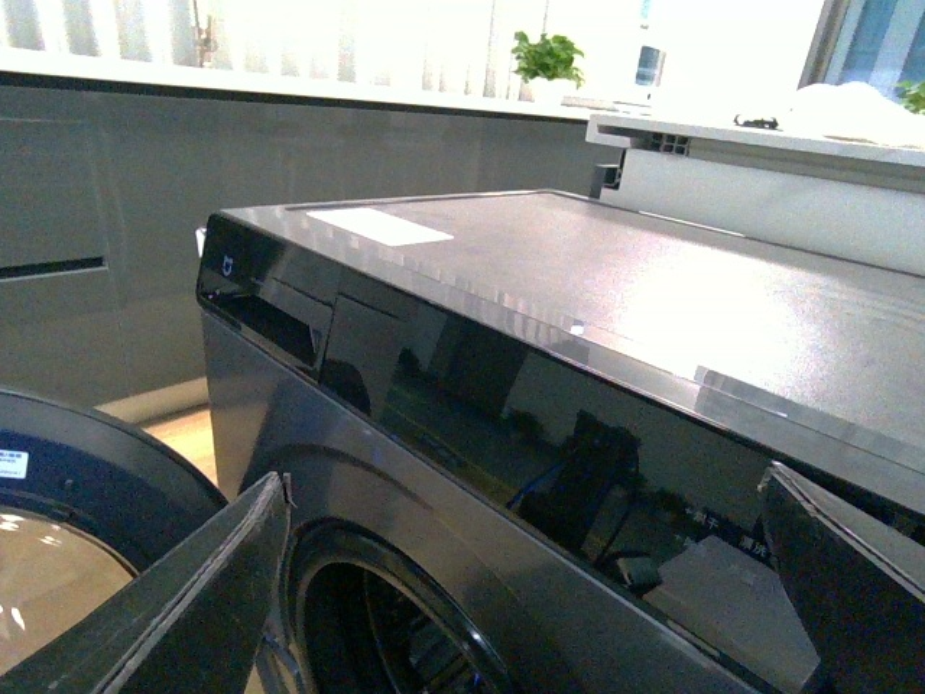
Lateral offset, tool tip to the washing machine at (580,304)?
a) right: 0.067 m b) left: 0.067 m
a

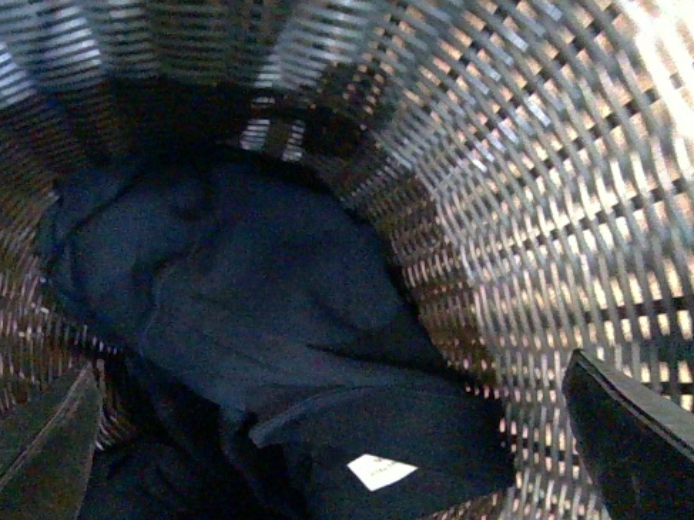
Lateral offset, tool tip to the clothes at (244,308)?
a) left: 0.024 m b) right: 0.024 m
a

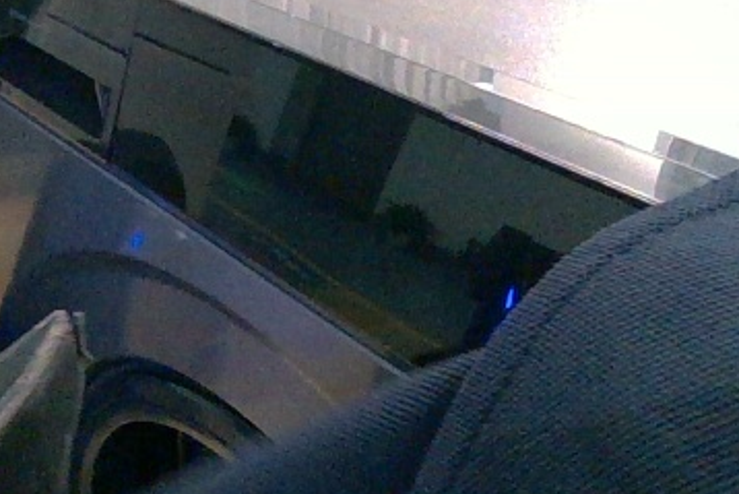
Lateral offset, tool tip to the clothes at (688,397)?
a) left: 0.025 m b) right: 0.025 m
b

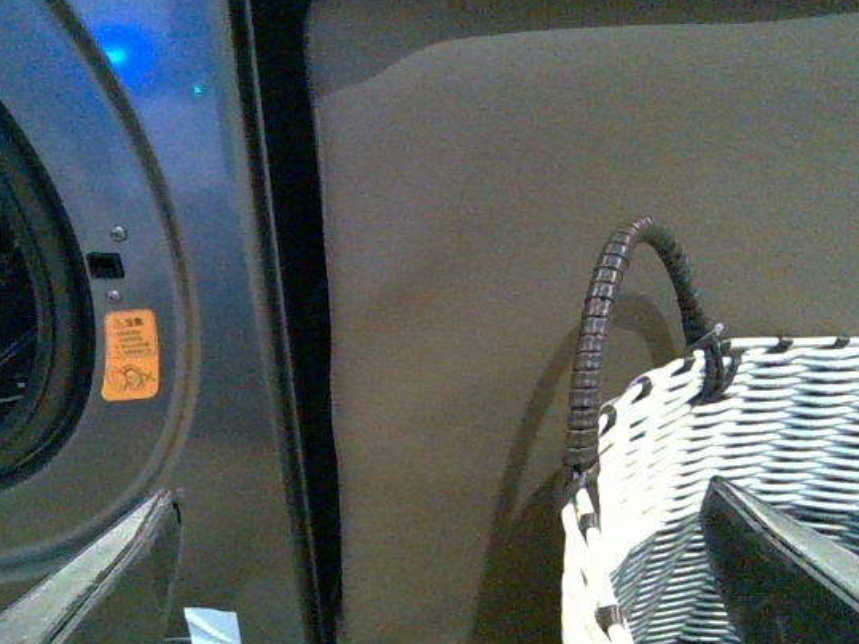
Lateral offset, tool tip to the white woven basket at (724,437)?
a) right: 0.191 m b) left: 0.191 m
a

